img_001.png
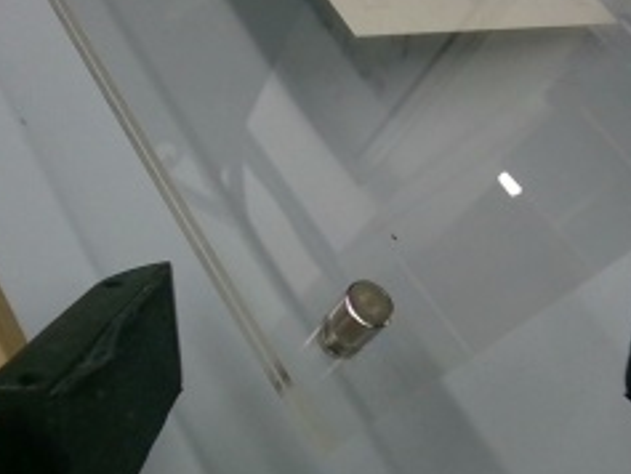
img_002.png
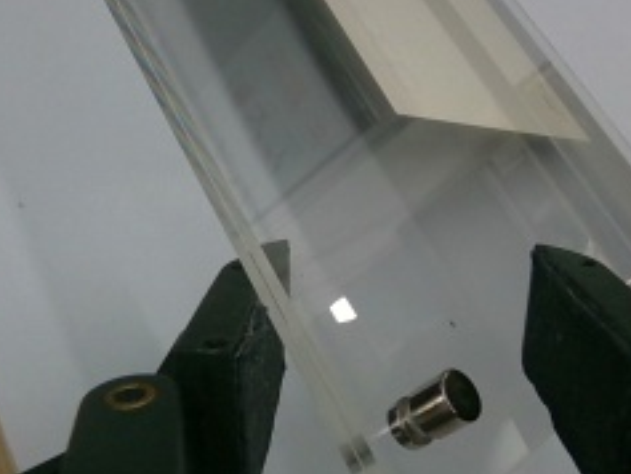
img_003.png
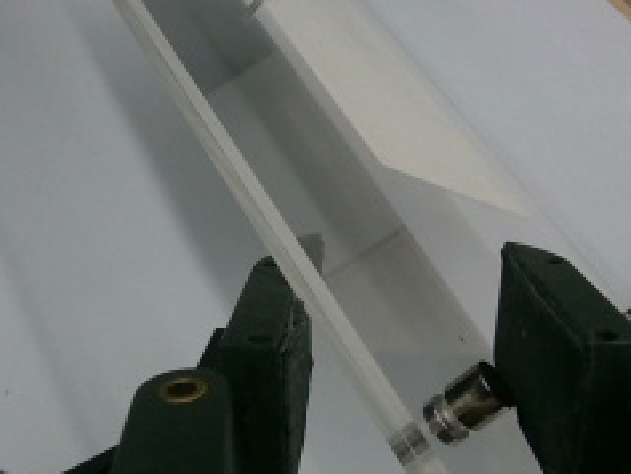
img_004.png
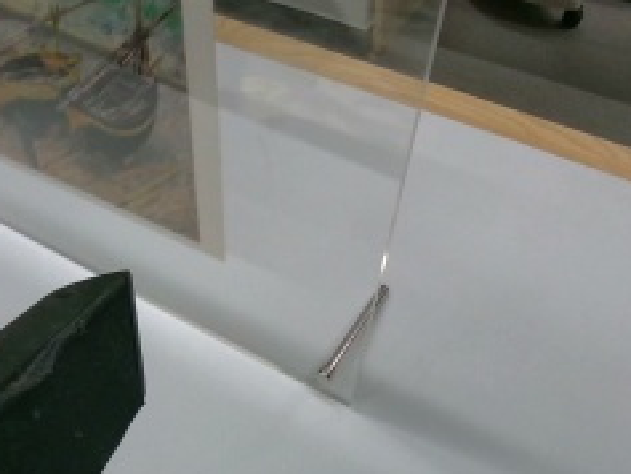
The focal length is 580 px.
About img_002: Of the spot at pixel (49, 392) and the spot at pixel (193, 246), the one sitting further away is the spot at pixel (193, 246).
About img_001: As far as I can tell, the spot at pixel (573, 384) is 13.8 cm from the camera.
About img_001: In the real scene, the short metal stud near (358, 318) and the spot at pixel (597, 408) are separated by 6.7 cm, point to point.
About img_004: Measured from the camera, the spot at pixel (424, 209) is 34.9 cm away.
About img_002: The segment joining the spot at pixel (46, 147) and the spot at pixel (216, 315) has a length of 9.6 cm.
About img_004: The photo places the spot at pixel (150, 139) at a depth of 24.8 cm.
